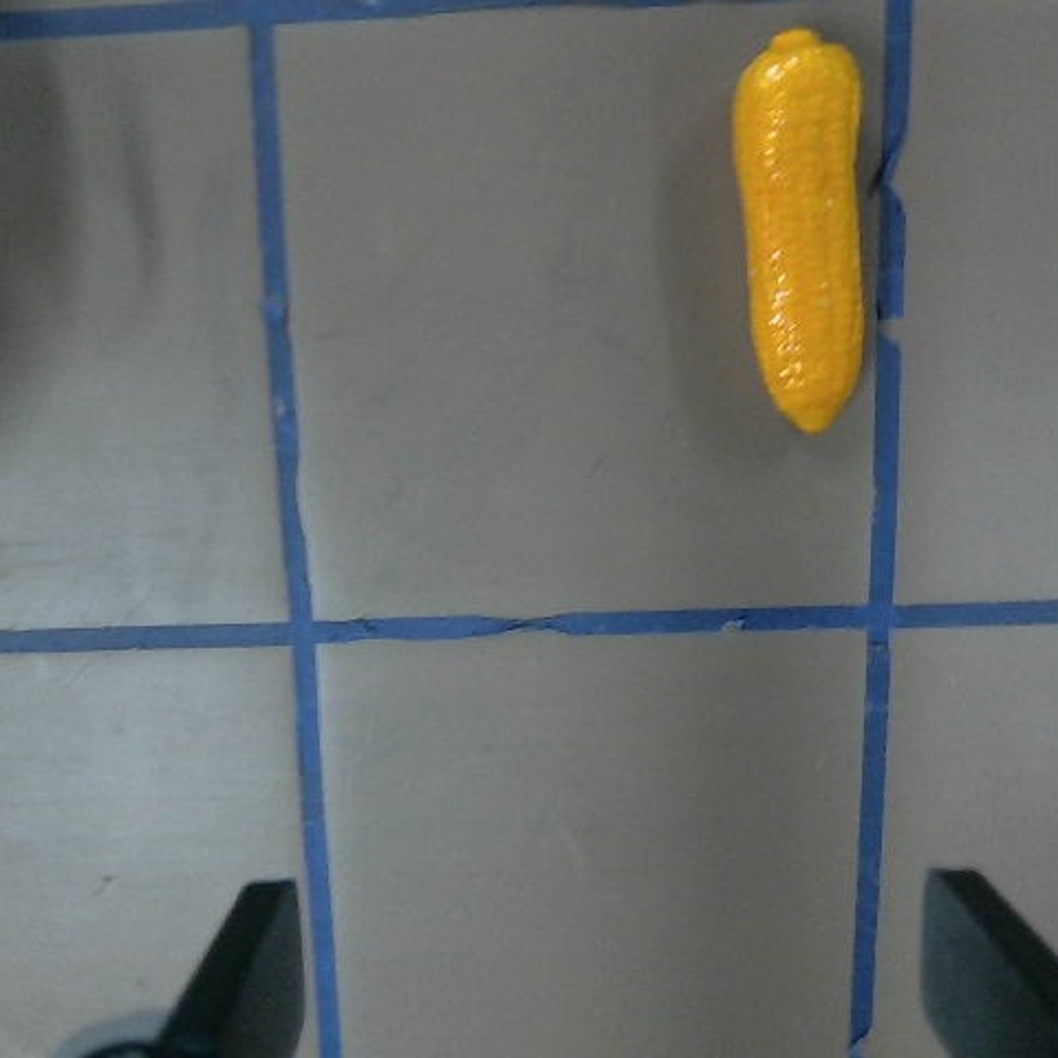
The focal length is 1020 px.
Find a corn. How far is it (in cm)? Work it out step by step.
Pixel: (801, 93)
Opposite edges: (746, 230), (856, 229)
Apparent span = sqrt((856 - 746)**2 + (230 - 229)**2) = 110 px
Actual span ~ 3.8 cm
Depth = focal length * actual span / apparent span = 1020 * 3.8 / 110 = 35.2 cm
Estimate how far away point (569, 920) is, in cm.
44.5
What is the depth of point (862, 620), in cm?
41.6
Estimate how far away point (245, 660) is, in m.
0.42
